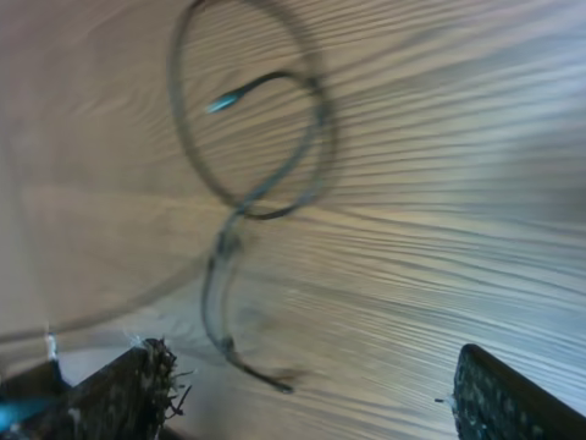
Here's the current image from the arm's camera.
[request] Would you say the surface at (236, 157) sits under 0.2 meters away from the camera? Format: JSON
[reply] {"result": false}
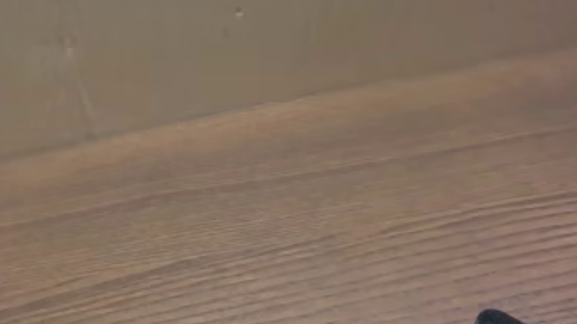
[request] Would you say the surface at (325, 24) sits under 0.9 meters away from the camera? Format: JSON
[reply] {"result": true}
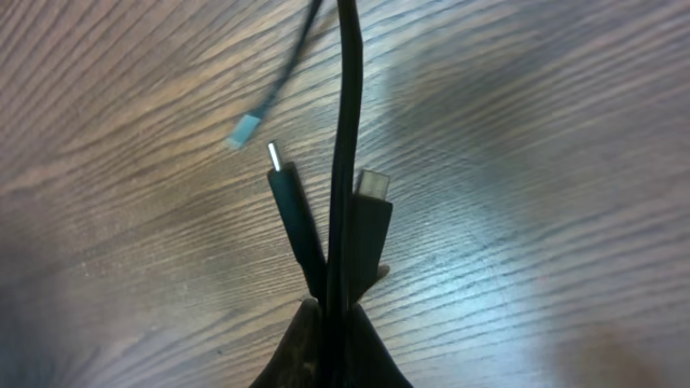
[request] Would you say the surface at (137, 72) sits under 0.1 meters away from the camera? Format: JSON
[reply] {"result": false}
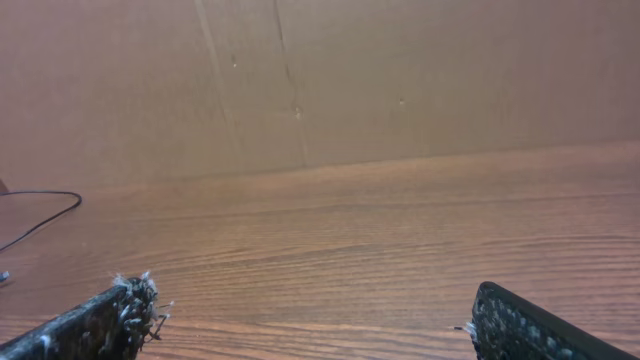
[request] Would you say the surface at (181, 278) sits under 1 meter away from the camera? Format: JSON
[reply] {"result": true}
